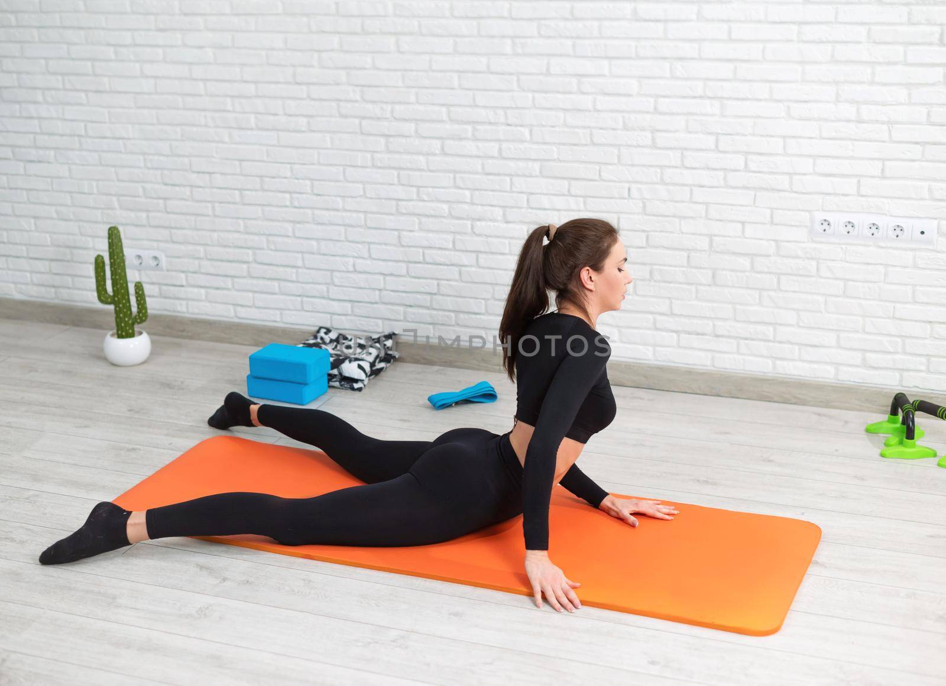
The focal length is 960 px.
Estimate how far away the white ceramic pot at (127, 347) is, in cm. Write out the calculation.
Edges: (103, 348), (151, 348)
True size ≈ 20.7 cm
Apparent size = 151 - 103 = 48 px
Distance = focal length · true size / apparent size = 960 · 20.7 / 48 = 414.0 cm
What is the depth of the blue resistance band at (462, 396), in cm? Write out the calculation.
Edges: (428, 400), (496, 391)
True size ≈ 27.1 cm
Apparent size = √((496 - 428)² + (400 - 391)²) = 69 px
Distance = focal length · true size / apparent size = 960 · 27.1 / 69 = 377.0 cm
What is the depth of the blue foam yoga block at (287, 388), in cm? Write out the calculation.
Edges: (247, 390), (327, 391)
True size ≈ 31.8 cm
Apparent size = √((327 - 247)² + (391 - 390)²) = 80 px
Distance = focal length · true size / apparent size = 960 · 31.8 / 80 = 381.6 cm
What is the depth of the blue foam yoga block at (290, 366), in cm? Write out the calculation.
Edges: (248, 358), (330, 368)
True size ≈ 32.1 cm
Apparent size = √((330 - 248)² + (368 - 358)²) = 83 px
Distance = focal length · true size / apparent size = 960 · 32.1 / 83 = 371.3 cm
